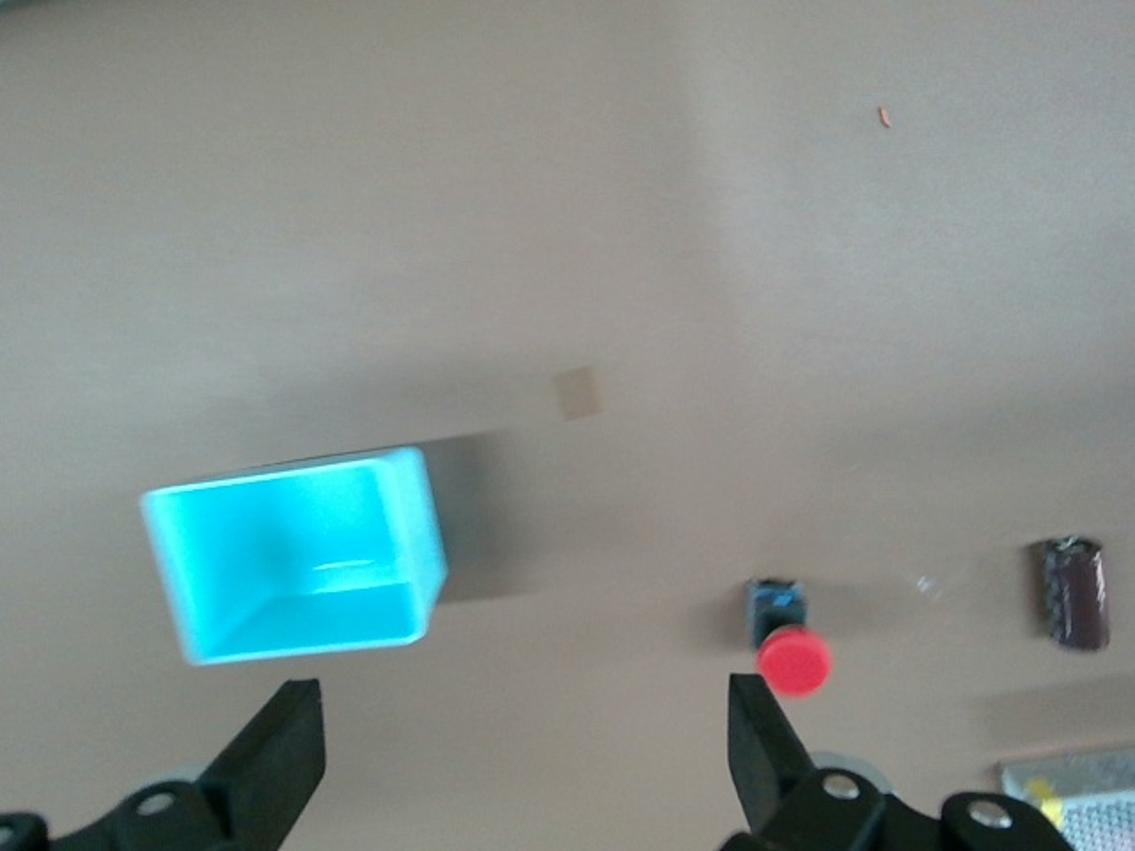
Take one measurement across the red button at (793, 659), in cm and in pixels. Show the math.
Actual size ≈ 3.8 cm
Opposite edges: (770, 636), (820, 686)
Size in pixels = sqrt((820 - 770)^2 + (686 - 636)^2) = 71 px
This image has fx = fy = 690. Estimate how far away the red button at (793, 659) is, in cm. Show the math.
Depth = focal length * actual size / size in pixels = 690 * 3.8 / 71 = 36.9 cm
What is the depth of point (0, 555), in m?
0.489
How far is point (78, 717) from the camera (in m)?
0.509
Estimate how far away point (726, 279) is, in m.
0.403
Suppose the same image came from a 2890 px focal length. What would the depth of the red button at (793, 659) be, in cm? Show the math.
Depth = focal length * actual size / size in pixels = 2890 * 3.8 / 71 = 154.7 cm
